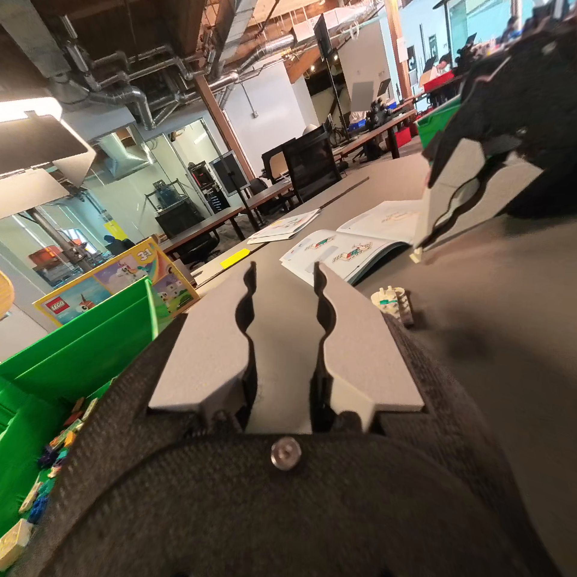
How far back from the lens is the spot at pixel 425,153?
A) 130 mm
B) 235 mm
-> B)
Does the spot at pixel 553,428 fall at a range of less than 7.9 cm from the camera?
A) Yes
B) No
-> B)
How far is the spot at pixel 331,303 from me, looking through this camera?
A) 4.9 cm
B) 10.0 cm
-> B)
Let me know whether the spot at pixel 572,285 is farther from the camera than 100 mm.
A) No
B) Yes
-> B)
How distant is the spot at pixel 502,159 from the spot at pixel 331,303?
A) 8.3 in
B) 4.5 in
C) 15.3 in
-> A)
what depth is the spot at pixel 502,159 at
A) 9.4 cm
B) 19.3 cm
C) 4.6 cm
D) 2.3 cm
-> B)
